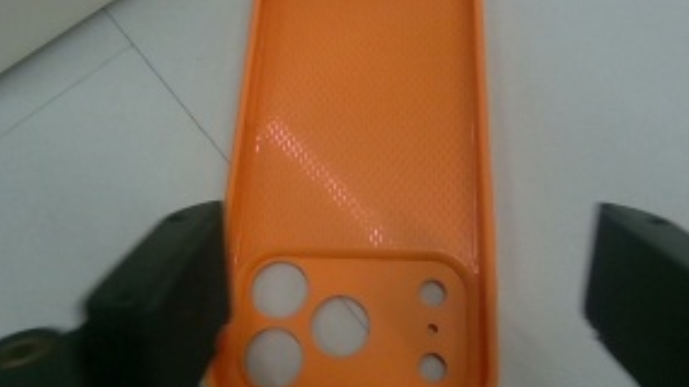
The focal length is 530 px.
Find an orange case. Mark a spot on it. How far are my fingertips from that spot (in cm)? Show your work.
Where the fingertips would meet: pixel (400, 240), depth ≈ 11.2 cm
Orange case: pixel (361, 185), depth ≈ 16.1 cm
Ahead = object depth - fingertip depth = 16.1 - 11.2 = 4.9 cm
Right of the fingertips ≈ -0.8 cm
Down from the fingertips ≈ -1.4 cm
Straight-line distance = √(ahead² + right² + down²) = √(4.9² + (-0.8)² + (-1.4)²) = 5.2 cm
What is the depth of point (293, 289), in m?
0.15
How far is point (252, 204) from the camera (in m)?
0.16
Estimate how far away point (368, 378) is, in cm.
14.3
